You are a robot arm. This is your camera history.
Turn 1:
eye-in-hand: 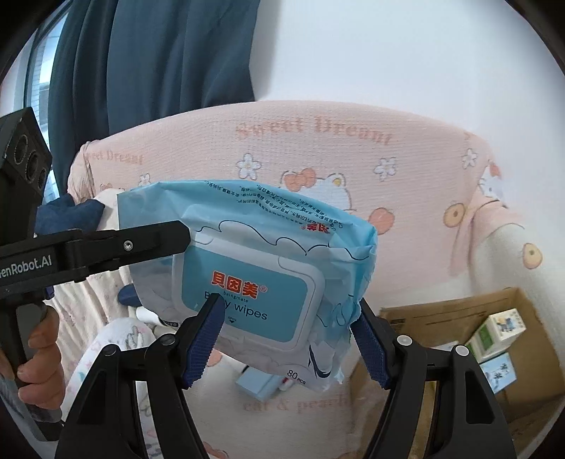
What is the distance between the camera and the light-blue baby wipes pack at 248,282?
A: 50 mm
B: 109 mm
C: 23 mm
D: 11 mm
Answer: B: 109 mm
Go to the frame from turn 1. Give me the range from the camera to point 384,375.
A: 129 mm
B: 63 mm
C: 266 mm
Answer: B: 63 mm
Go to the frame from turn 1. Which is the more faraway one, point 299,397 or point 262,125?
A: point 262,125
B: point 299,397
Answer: A: point 262,125
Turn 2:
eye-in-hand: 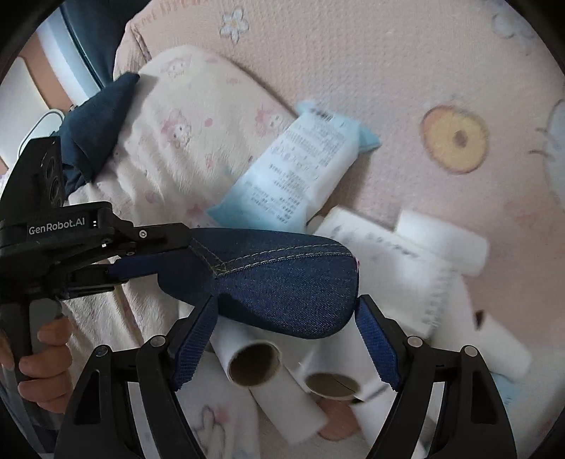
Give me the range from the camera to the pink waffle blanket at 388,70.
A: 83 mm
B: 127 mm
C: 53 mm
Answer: B: 127 mm
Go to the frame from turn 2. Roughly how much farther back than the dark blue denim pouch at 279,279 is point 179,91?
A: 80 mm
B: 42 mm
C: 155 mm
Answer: A: 80 mm
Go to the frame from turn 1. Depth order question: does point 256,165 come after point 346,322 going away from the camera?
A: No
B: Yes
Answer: B: Yes
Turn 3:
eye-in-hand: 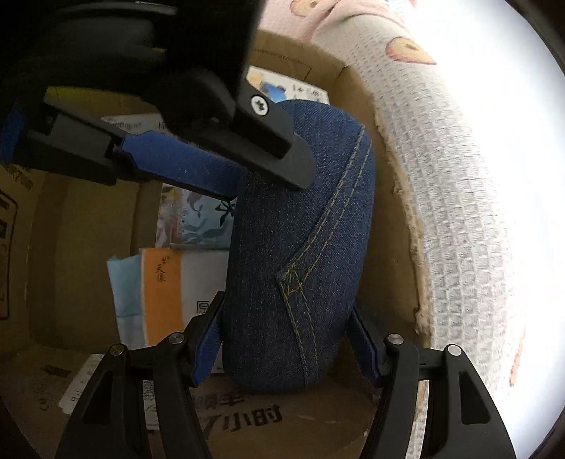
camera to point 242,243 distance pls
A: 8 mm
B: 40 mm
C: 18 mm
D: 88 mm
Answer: D: 88 mm
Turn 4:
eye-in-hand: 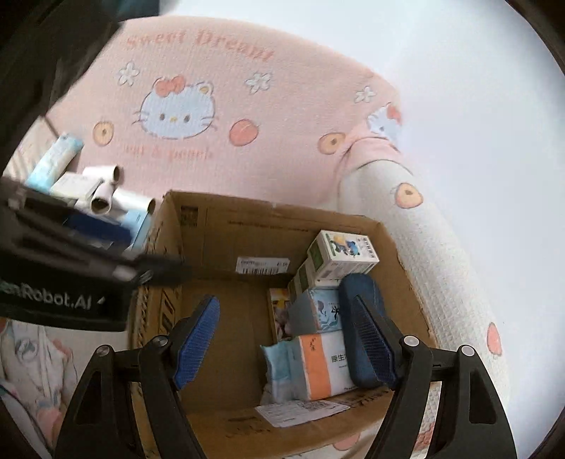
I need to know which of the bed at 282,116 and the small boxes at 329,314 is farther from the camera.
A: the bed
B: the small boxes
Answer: A: the bed
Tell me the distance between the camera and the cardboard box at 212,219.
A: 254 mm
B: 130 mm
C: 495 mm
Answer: A: 254 mm
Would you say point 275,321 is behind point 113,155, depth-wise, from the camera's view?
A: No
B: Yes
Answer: A: No
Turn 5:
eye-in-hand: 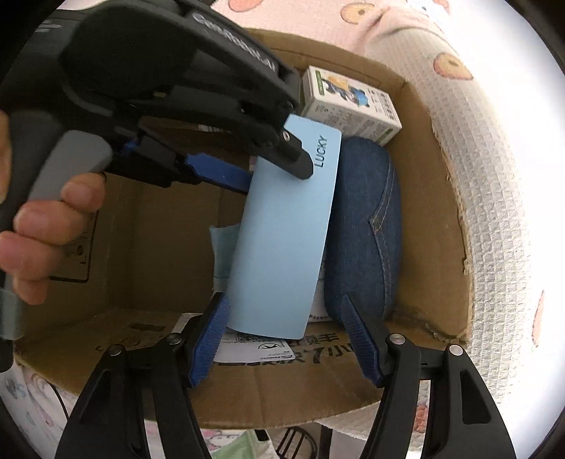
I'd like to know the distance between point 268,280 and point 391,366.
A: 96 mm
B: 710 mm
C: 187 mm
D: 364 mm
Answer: A: 96 mm
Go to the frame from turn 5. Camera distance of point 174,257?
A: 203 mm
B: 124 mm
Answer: A: 203 mm
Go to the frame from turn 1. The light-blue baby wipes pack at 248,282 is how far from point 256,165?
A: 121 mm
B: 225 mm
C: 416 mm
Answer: C: 416 mm
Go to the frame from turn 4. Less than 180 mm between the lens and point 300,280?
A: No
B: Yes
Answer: A: No
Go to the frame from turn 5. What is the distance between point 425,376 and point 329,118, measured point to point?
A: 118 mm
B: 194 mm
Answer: B: 194 mm
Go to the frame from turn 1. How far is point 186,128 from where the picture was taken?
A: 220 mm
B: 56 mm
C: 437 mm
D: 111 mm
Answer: C: 437 mm
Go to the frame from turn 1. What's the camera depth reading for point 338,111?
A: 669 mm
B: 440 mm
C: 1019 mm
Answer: B: 440 mm
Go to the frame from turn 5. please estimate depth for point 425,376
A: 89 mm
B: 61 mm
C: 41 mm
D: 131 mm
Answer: B: 61 mm
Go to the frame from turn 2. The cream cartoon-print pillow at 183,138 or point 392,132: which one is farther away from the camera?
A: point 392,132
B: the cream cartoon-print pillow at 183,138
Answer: B: the cream cartoon-print pillow at 183,138
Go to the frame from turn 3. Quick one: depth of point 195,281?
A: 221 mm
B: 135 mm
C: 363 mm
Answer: B: 135 mm
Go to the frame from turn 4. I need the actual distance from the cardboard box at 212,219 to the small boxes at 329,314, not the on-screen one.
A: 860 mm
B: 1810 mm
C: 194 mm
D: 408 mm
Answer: C: 194 mm
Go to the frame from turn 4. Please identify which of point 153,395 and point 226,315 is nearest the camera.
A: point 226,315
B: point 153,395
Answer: B: point 153,395
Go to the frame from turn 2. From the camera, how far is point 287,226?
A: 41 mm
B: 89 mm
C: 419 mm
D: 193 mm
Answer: D: 193 mm
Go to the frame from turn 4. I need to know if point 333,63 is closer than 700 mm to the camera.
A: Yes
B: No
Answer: A: Yes
